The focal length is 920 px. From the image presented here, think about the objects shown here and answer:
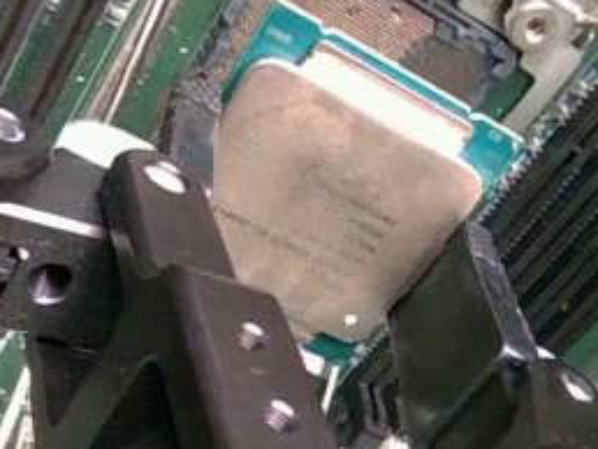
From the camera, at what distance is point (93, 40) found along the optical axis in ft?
0.54

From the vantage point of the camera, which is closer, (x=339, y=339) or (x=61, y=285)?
(x=61, y=285)

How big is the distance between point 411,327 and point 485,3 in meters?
0.06

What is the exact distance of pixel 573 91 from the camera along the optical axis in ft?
0.59

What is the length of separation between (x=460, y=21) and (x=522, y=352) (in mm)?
69

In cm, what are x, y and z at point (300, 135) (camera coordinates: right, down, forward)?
(0.0, -1.3, 13.8)

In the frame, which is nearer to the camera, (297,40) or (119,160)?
(119,160)

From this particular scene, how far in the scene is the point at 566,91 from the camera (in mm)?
180

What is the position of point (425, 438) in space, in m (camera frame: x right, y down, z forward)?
(0.018, 0.031, 0.131)

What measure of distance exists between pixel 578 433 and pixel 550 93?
0.287 feet

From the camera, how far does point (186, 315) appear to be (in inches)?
3.29

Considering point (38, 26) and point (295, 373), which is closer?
point (295, 373)

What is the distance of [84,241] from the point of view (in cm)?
10.4

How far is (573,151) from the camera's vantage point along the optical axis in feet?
0.60

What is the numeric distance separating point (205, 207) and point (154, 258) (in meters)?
0.02

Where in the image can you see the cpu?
[344, 183]

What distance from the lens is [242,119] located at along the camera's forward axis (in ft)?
0.45

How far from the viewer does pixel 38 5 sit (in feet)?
0.52
